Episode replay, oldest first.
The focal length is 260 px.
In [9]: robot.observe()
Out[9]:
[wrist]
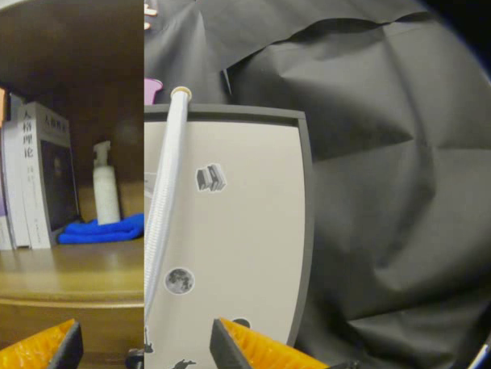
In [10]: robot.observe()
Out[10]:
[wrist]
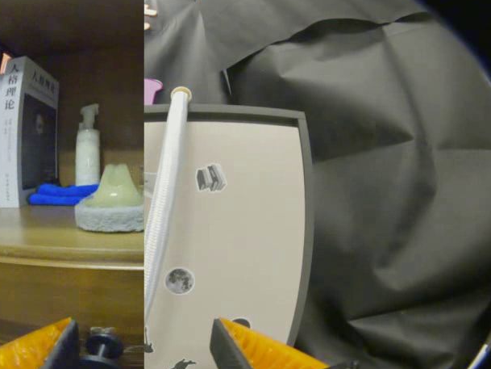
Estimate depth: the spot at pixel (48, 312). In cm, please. 10.2 centimetres
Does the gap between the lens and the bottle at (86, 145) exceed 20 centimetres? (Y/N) Y
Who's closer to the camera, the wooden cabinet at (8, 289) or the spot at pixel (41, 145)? the wooden cabinet at (8, 289)
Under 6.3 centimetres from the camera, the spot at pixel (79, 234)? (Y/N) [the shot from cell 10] N
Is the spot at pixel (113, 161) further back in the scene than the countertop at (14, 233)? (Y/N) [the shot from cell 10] Y
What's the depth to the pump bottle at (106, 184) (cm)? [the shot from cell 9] 42.5 centimetres
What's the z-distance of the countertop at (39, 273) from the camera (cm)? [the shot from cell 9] 19.0 centimetres
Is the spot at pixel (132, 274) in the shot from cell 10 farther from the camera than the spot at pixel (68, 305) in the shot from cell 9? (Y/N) N
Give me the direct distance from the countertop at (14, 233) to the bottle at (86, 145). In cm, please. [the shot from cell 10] 29.1 centimetres
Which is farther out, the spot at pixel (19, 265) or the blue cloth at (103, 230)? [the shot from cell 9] the blue cloth at (103, 230)
